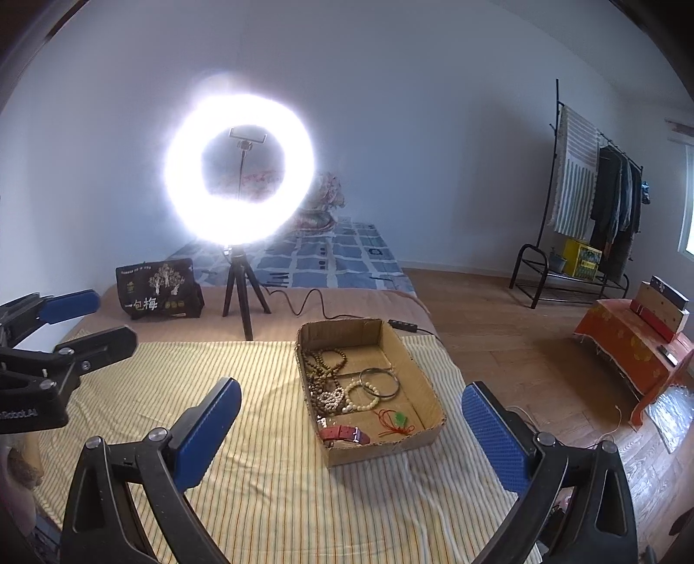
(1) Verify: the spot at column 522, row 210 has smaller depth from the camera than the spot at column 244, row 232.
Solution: No
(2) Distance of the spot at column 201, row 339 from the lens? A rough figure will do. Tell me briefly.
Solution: Approximately 506 millimeters.
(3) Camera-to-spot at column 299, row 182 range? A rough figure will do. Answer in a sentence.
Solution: It's about 451 millimeters away.
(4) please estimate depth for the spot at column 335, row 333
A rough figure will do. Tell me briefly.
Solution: 499 millimeters, roughly.
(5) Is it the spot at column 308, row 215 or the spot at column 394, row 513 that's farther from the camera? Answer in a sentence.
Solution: That would be the spot at column 308, row 215.
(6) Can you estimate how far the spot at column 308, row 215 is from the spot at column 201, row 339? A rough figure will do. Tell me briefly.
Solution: Looks like 883 millimeters.
